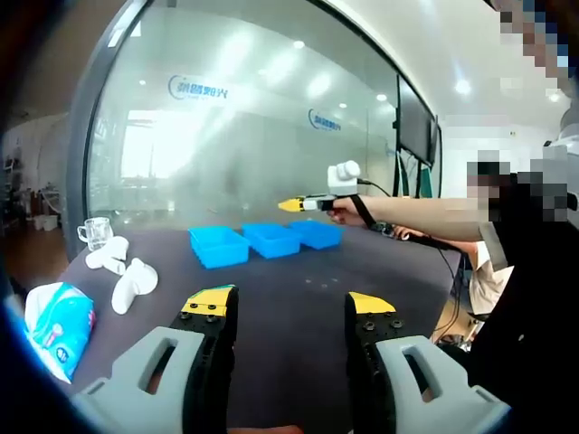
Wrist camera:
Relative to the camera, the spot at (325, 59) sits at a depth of 84.8 centimeters.
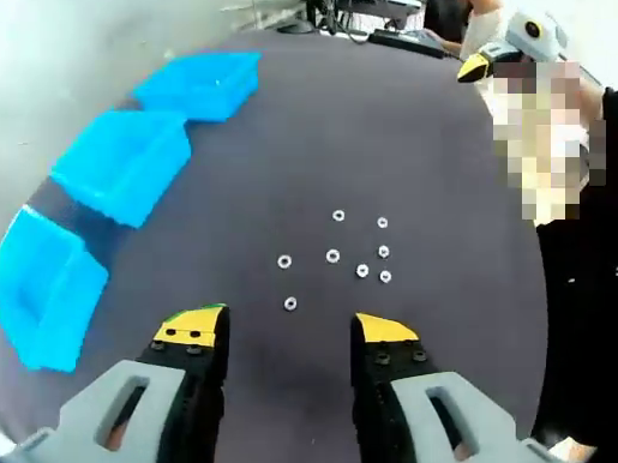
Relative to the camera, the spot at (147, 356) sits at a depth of 6.4 centimeters.
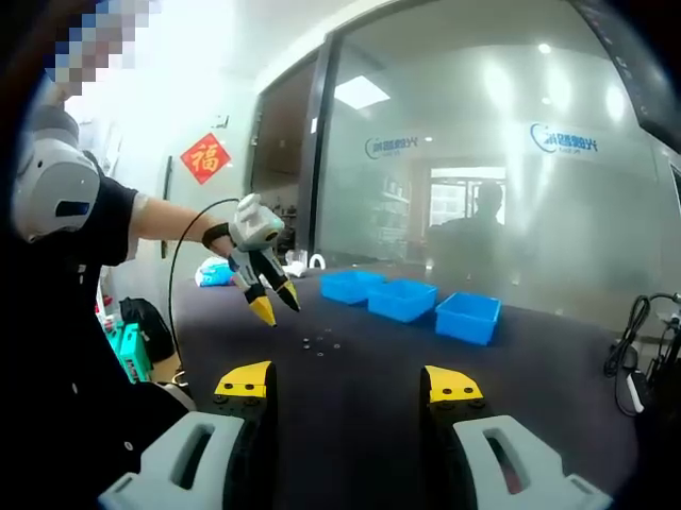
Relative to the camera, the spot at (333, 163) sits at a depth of 99.8 centimeters.
